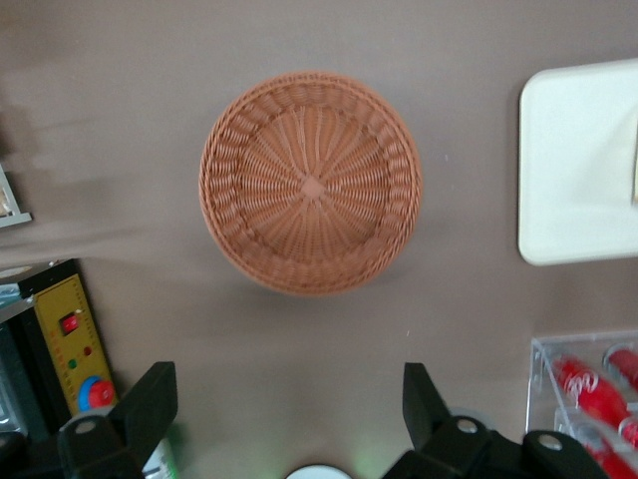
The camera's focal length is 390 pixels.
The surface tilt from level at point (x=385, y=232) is 59 degrees.
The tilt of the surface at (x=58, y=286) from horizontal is 89 degrees.
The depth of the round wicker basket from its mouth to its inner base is 0.05 m.
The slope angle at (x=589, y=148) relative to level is 0 degrees.
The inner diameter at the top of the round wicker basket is 0.27 m.
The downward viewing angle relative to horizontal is 76 degrees.
